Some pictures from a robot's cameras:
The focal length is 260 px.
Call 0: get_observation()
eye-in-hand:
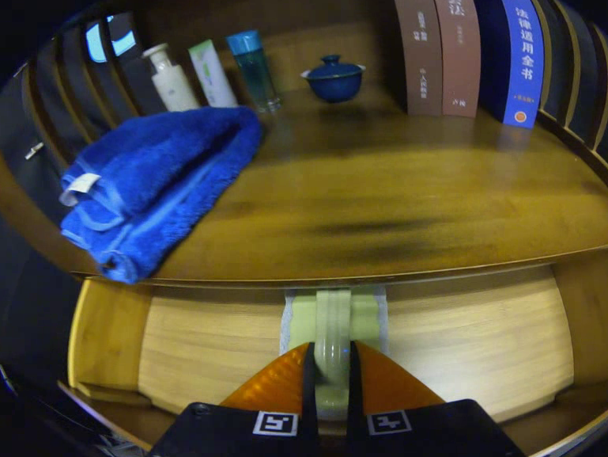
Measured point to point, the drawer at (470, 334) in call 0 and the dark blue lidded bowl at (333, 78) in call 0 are 12.6 in apart.
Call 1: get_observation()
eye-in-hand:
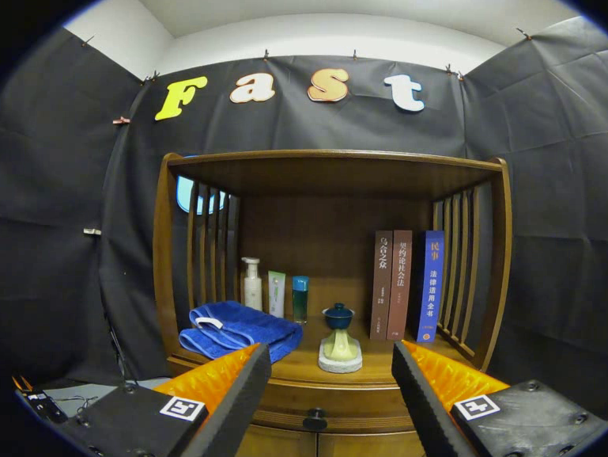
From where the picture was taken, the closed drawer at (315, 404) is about 12.4 in away.
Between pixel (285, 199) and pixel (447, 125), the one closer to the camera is pixel (285, 199).
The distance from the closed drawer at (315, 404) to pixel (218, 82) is 63.0 in.
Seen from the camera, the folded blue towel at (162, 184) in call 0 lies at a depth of 6.2 in.
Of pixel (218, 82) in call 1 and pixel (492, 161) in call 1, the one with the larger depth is pixel (218, 82) in call 1.
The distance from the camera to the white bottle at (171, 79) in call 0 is 9.9 in.
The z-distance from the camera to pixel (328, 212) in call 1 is 27.2 in.
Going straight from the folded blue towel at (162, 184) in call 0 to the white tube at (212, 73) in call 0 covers 8.3 in.
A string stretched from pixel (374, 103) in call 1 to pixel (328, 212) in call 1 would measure 31.6 in.
